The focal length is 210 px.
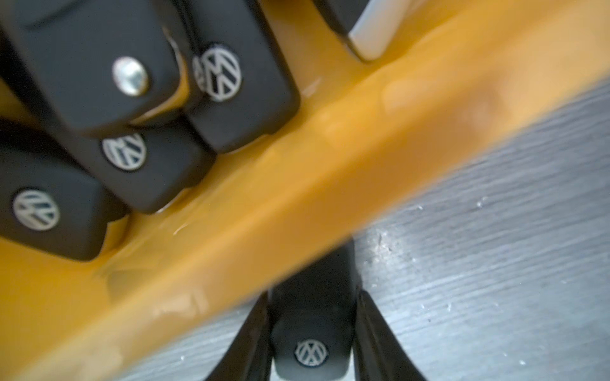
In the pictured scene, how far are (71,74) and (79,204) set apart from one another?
0.04m

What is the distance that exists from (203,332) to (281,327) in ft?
0.17

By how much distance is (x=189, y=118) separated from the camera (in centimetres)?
6.0

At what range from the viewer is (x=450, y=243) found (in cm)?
8.9

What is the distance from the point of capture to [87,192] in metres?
0.07

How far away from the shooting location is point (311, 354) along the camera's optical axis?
0.07 metres

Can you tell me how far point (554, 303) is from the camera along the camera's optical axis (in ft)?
0.32

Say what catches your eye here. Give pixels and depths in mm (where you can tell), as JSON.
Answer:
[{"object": "black car key", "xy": [310, 353], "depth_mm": 73}, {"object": "yellow-orange storage box", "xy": [297, 197]}]

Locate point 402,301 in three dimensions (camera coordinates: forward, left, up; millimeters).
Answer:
(95, -41, -49)

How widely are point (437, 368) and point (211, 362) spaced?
0.360ft

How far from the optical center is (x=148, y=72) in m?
0.05

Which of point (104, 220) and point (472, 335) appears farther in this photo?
point (472, 335)

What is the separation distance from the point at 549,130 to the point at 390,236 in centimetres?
6.8

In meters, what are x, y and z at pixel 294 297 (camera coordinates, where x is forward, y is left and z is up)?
(0.074, 0.005, -0.037)

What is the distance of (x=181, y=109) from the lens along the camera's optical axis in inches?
2.20

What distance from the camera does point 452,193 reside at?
0.08 meters

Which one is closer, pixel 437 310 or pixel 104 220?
pixel 104 220

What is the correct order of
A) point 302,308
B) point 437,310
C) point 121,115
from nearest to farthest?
point 121,115, point 302,308, point 437,310
